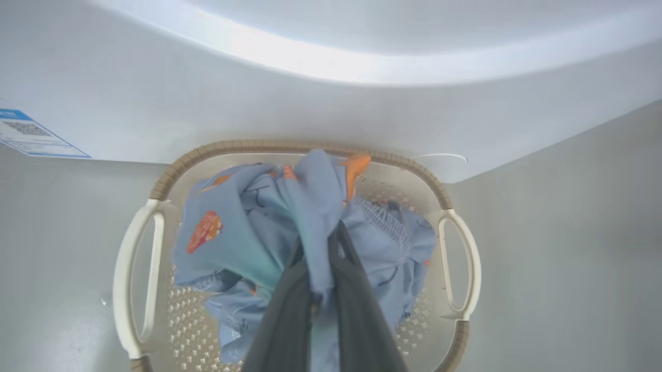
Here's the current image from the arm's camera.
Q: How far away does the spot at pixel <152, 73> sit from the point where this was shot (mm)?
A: Around 151 mm
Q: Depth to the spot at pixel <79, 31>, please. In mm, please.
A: Around 117 mm
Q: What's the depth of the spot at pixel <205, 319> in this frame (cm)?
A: Around 27.4 cm
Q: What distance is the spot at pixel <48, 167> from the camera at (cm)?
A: Around 28.6 cm
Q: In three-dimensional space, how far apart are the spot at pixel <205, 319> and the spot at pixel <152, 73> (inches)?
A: Around 9.8 in
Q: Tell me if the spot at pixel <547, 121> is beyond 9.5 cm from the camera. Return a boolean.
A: True
